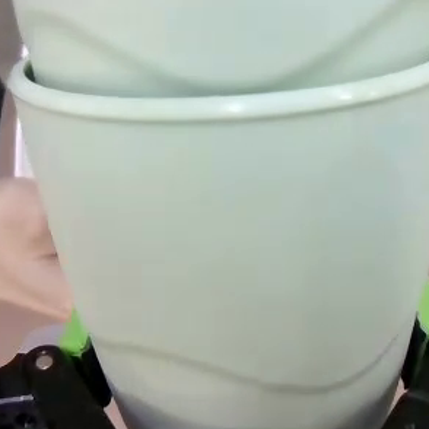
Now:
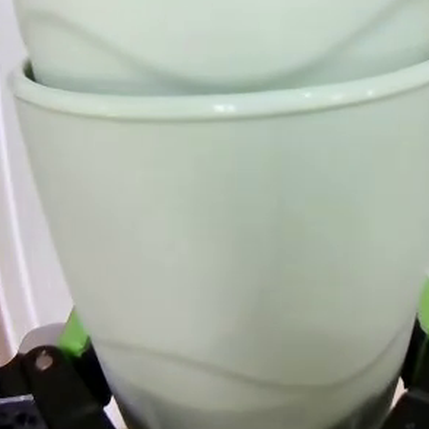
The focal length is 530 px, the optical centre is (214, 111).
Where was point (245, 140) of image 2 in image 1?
moved
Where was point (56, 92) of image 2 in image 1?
on the gripper
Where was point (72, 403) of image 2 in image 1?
on the gripper
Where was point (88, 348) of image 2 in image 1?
on the gripper
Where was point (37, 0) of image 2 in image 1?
on the gripper
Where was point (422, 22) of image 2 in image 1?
on the gripper
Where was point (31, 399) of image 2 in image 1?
on the gripper
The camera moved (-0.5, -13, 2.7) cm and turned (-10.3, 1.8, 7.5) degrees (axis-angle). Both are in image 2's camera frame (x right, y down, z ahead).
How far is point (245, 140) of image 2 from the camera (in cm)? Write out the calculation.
Same point in image 1: it moved, so can't triangulate
Depth by eye ≈ 6.2 cm
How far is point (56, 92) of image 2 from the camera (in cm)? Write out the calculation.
Same point in image 1: it moves with the camera, so can't triangulate
Depth by eye ≈ 6.8 cm
